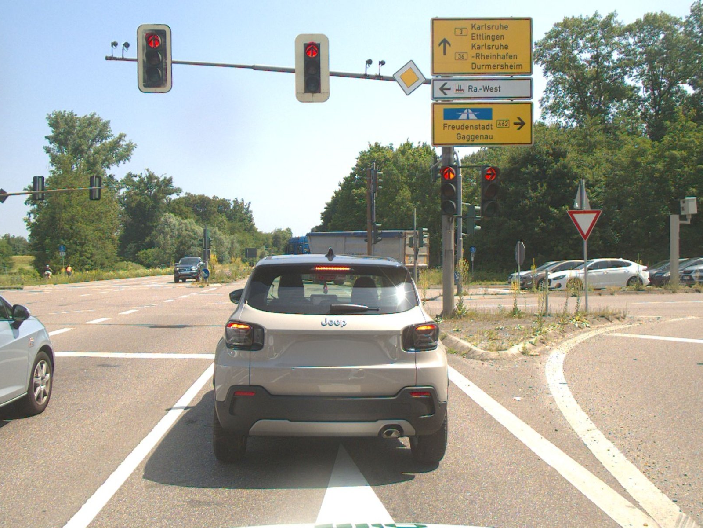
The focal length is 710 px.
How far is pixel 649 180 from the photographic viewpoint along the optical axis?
51.1 metres

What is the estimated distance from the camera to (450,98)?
16.8 m

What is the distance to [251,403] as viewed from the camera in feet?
16.0

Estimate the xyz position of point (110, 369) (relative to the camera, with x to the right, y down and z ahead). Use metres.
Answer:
(-3.29, 1.37, 9.58)

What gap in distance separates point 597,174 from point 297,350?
53496mm

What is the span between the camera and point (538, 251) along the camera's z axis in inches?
2241

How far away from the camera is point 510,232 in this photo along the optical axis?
55677mm

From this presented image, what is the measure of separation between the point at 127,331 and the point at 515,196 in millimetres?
45418

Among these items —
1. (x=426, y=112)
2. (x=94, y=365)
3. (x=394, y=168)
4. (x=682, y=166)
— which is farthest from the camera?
(x=394, y=168)

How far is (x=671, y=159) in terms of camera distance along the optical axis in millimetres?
49384

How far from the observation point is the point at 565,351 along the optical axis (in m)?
12.0

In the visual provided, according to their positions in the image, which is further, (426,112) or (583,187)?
(583,187)

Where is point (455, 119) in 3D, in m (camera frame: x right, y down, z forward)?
(2.47, -3.25, 16.83)

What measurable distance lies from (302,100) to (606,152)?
4722cm

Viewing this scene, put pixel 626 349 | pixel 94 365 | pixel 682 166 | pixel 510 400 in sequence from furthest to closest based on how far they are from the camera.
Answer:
pixel 682 166 → pixel 626 349 → pixel 94 365 → pixel 510 400

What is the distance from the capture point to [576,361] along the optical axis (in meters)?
11.0

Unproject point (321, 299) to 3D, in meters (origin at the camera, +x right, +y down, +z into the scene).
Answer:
(-0.31, 0.36, 7.35)

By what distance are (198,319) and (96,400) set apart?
34.3 ft

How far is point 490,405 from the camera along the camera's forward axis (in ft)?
25.2

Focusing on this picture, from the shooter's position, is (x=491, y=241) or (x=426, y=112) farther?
(x=491, y=241)

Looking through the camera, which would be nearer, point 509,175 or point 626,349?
point 626,349

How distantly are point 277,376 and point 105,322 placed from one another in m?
13.2

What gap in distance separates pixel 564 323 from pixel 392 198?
55.8 meters
